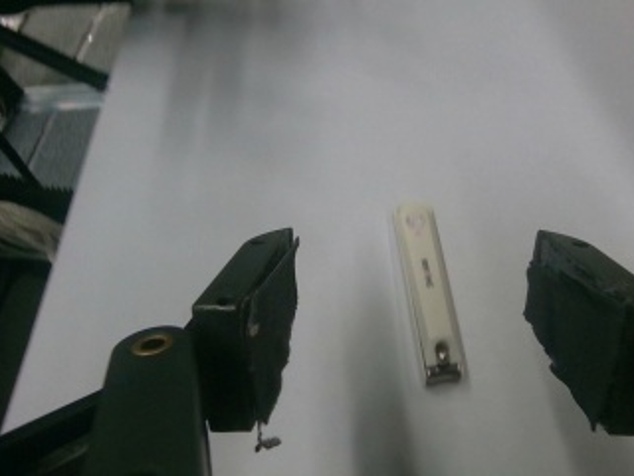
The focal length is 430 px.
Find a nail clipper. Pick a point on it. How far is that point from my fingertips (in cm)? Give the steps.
Where the fingertips would meet: pixel (403, 270), depth ≈ 11.2 cm
Nail clipper: pixel (428, 298), depth ≈ 14.7 cm
Ahead = object depth - fingertip depth = 14.7 - 11.2 = 3.5 cm
Right of the fingertips ≈ 1.1 cm
Down from the fingertips ≈ 1.2 cm
Distance = √(ahead² + right² + down²) = √(3.5² + 1.1² + 1.2²) = 3.9 cm
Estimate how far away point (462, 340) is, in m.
0.15
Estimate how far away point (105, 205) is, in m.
0.19
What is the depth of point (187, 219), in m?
0.18
